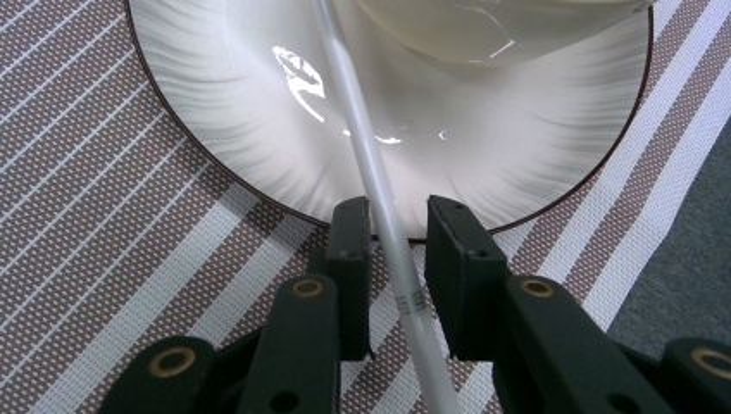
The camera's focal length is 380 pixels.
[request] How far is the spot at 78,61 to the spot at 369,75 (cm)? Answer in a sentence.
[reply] A straight line from the spot at 78,61 to the spot at 369,75 would be 10.9 cm long.
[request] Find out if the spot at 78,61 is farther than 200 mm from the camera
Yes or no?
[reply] No
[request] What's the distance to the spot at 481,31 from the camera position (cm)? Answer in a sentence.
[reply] The camera sees the spot at 481,31 at a depth of 9.9 cm.
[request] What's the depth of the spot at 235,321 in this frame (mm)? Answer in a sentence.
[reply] Along the camera's viewing axis, the spot at 235,321 is 131 mm out.
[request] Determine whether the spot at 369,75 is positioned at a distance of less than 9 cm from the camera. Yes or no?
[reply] No
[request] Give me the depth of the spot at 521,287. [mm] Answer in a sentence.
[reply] The camera sees the spot at 521,287 at a depth of 71 mm.
